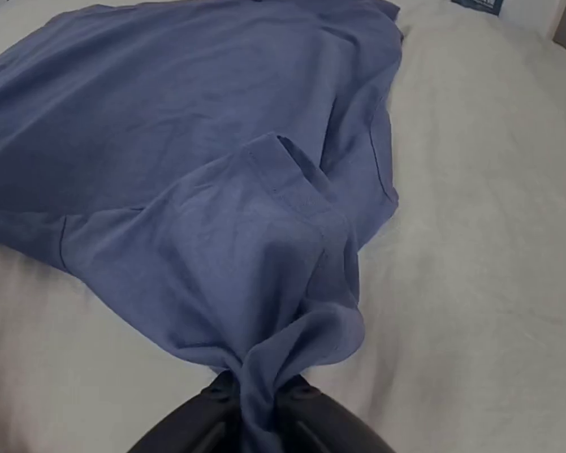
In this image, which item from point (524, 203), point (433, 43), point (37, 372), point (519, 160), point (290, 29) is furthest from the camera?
point (433, 43)

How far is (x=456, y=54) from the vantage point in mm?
388

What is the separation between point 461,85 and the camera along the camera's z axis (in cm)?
32.9

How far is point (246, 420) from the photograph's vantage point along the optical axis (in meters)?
0.08

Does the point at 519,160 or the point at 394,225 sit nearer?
the point at 394,225

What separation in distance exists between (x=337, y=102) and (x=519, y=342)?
0.772 feet

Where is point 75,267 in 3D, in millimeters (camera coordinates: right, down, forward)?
(-126, 24, 167)

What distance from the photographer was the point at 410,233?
0.21m

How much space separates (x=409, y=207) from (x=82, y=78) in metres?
0.34

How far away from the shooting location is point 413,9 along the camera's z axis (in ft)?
1.70

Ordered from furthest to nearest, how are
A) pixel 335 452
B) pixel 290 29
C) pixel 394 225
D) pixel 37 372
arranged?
pixel 290 29
pixel 394 225
pixel 37 372
pixel 335 452

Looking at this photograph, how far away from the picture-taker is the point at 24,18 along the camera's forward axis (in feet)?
1.67

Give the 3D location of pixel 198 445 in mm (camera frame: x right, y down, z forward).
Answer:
(-19, 52, 62)

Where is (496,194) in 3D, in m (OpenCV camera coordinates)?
(0.180, -0.028, 0.234)

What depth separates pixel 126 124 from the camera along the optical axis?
0.25 metres

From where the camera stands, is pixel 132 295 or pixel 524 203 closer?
pixel 132 295

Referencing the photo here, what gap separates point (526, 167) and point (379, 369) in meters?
0.26

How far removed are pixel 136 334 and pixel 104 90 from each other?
0.815 feet

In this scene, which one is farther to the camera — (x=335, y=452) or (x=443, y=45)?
(x=443, y=45)

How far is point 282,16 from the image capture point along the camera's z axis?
1.219ft

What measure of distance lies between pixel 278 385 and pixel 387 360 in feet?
0.30

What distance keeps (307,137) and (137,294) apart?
0.532ft

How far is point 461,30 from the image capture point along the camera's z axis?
18.60 inches
